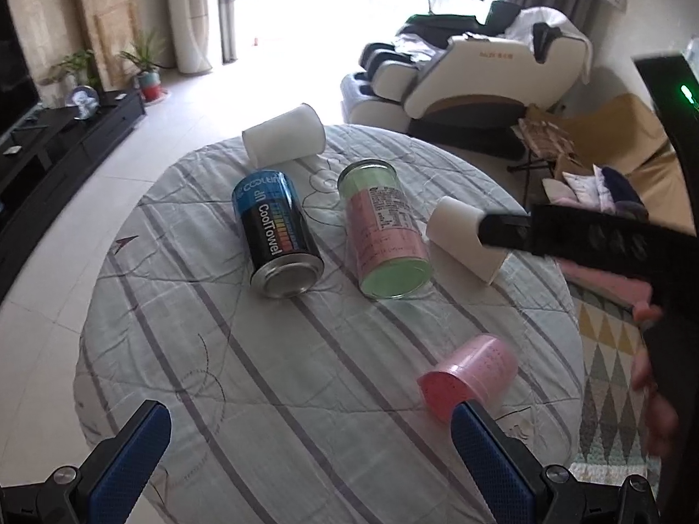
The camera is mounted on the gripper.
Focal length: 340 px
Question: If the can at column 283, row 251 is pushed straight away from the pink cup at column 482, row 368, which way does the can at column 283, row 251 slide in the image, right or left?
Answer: Left

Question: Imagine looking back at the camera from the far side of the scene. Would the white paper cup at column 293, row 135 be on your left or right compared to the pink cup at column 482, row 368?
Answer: Right

